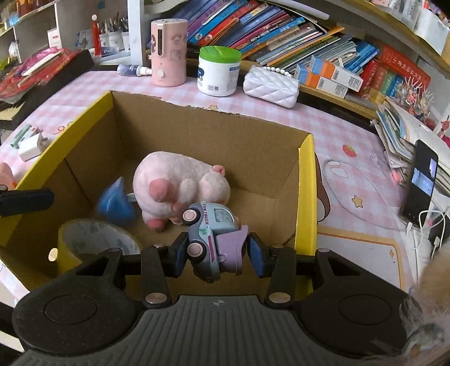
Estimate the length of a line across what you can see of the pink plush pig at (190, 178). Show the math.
Physical size ≈ 10.3 cm
Opposite edges: (136, 199), (223, 166)
Size in pixels = √((223 - 136)² + (199 - 166)²) = 93 px
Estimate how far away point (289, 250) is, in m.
0.091
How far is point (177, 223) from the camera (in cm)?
23.3
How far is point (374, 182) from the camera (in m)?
0.331
